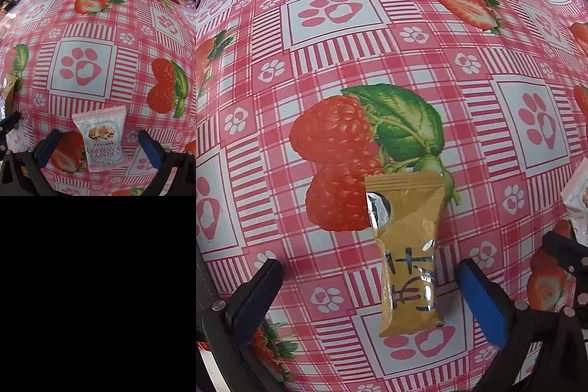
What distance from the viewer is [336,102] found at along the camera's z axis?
98 mm

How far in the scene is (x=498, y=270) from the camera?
11.0 cm

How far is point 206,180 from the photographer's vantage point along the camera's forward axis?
89 millimetres

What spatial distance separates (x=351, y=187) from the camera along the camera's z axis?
100 mm

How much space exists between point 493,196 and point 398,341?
104 mm

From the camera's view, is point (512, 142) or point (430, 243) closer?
point (430, 243)

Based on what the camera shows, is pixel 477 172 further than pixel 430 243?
Yes

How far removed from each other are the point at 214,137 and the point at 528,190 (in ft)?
0.663

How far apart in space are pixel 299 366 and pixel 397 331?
8.5cm

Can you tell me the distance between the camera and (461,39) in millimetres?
106

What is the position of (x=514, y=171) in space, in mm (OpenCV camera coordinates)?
(76, -15, 110)

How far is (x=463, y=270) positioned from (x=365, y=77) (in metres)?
0.115

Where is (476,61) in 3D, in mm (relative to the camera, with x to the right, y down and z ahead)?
(59, -89, 107)

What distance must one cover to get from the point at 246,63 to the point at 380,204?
0.130 metres

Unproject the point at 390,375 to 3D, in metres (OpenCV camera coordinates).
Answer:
(0.003, 0.126, 0.104)

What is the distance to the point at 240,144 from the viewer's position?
9.2 centimetres

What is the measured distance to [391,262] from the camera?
0.085m

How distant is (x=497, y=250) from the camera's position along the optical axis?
11.0 centimetres

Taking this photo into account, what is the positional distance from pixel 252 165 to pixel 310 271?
67 mm

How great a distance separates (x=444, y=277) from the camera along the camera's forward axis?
0.107 m
